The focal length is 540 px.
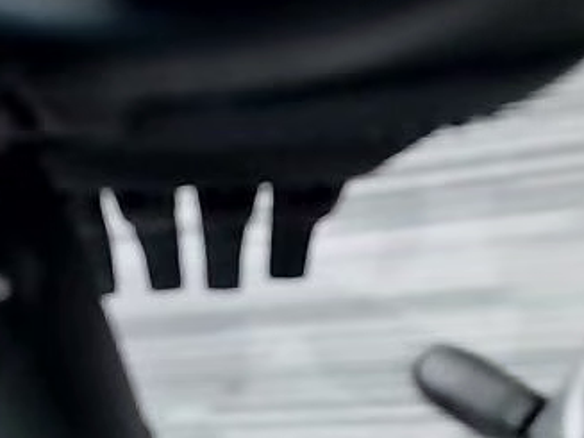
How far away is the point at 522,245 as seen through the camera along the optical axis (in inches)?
26.19

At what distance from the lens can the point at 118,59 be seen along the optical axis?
4.8 centimetres

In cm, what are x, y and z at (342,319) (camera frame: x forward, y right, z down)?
(64.9, 5.9, 12.1)

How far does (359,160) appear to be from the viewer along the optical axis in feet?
0.261

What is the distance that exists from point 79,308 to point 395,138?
0.147ft

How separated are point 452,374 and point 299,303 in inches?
7.46

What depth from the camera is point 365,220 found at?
68.5cm

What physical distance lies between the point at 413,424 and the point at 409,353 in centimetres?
8.0

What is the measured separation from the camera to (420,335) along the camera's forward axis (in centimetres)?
63.8

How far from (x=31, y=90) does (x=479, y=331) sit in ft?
2.123

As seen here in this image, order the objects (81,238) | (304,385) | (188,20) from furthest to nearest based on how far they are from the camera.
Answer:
(304,385), (81,238), (188,20)

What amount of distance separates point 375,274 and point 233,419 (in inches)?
9.65

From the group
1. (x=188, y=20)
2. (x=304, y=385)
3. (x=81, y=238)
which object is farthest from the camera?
(x=304, y=385)

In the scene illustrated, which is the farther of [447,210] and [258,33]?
[447,210]

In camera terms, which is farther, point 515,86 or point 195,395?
point 195,395

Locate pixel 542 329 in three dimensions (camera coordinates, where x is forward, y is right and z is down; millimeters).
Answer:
(633, 275, 126)

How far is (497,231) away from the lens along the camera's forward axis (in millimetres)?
672

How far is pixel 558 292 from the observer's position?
0.646 m

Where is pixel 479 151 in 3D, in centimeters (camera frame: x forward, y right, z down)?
(70.5, 22.1, -7.7)

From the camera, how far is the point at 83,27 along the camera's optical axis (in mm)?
45

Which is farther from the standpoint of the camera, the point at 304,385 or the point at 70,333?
the point at 304,385

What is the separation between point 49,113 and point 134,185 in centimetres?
2.3

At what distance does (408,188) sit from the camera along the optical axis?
0.695 m
